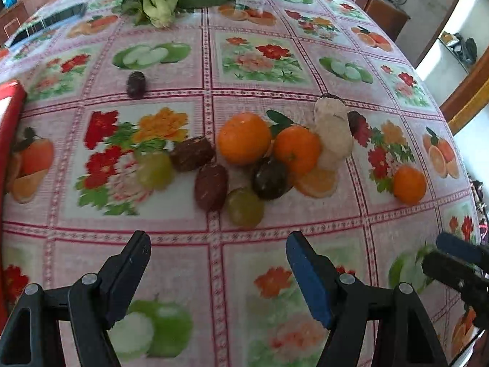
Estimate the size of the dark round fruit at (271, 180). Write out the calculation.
True size ≈ 2.6 cm
Opposite edges: (271, 157), (271, 199)
Size in the image = 199 − 157 = 42 px
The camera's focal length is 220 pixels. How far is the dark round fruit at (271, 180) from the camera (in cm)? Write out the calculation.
Distance = focal length × true size / size in the image = 220 × 2.6 / 42 = 13.6 cm
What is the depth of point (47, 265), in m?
0.115
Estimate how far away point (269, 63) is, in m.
0.213
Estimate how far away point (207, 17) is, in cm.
25.3
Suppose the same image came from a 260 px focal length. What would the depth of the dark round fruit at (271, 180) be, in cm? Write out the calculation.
Distance = focal length × true size / size in the image = 260 × 2.6 / 42 = 16.1 cm
